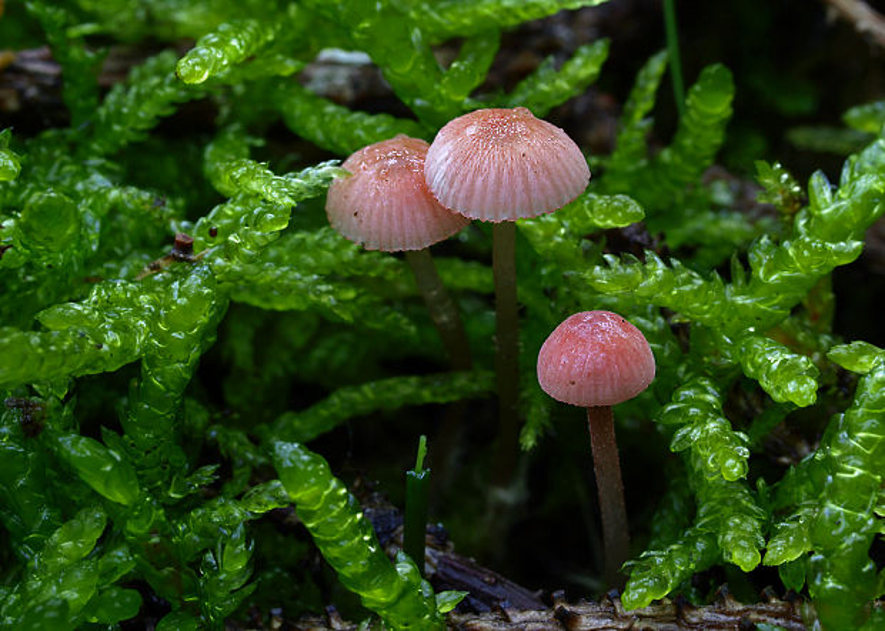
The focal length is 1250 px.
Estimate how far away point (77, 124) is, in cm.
9.4
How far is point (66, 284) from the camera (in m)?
0.080
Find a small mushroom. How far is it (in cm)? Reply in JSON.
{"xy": [501, 196], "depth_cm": 6.9}
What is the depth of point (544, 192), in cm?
7.0
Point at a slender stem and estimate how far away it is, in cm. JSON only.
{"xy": [506, 350], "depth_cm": 8.4}
